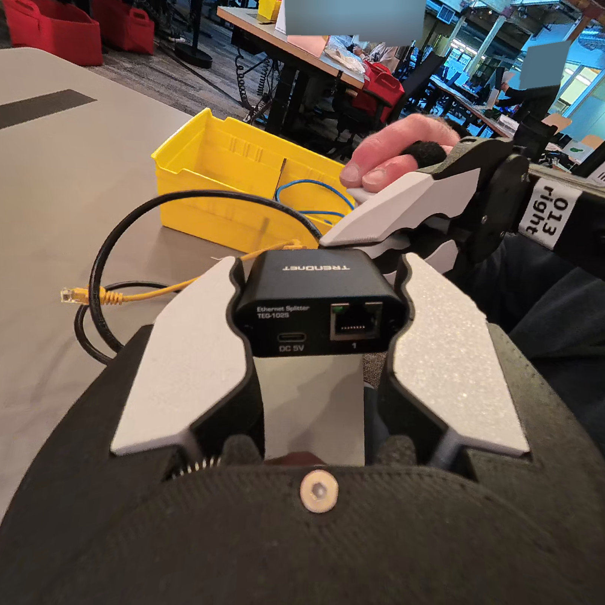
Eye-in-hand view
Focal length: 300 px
**Could you estimate how far the point at (558, 219) is from the camera? (Unit: centimeters)**
It's 17.6 cm away.

**Compare the depth of the point at (494, 223) and the point at (572, 420). Which is farther?**
The point at (494, 223), I'd say.

**Guess how far the point at (413, 121) is from the lens. (Unit: centimeters)**
The point at (413, 121) sits about 17.6 cm away.

**does the point at (354, 156) sit closer to the lens than the point at (529, 435) does
Answer yes or no.**
No.

**Roughly how far is the point at (572, 420) from the point at (354, 156) in the actual scene? (Unit: centimeters)**
Around 16.0 cm.

**Estimate the true distance between the point at (494, 223) and the point at (558, 219). (Unit: centimeters)**
Close to 3.5 cm.

**If I drew a straight line from the point at (413, 121) to the point at (529, 435), how long would it be? (Unit: centimeters)**
Roughly 18.3 cm.

